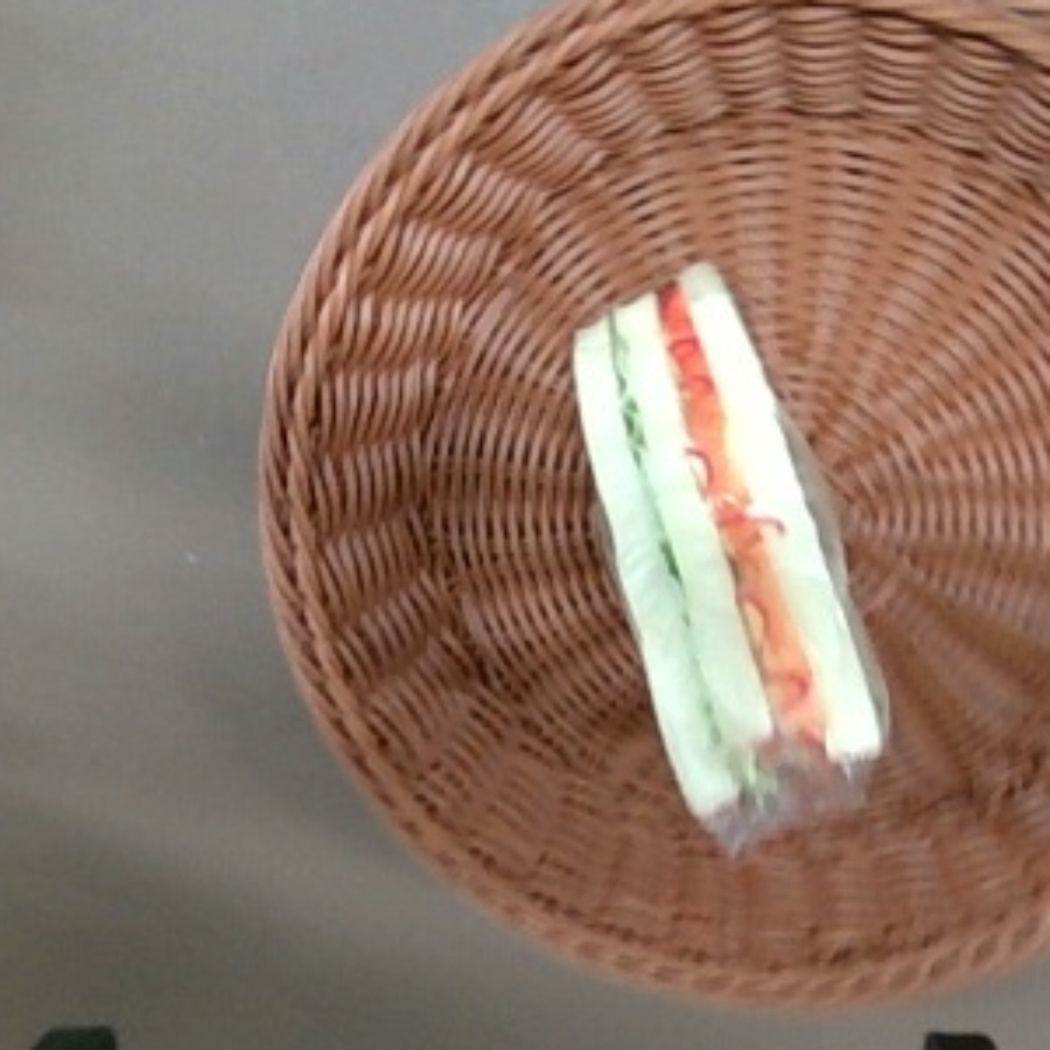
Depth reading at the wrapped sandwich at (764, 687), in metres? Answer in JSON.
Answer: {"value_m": 0.313}
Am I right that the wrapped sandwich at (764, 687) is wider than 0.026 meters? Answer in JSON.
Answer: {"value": true}
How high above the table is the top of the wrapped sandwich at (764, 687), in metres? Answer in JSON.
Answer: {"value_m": 0.128}
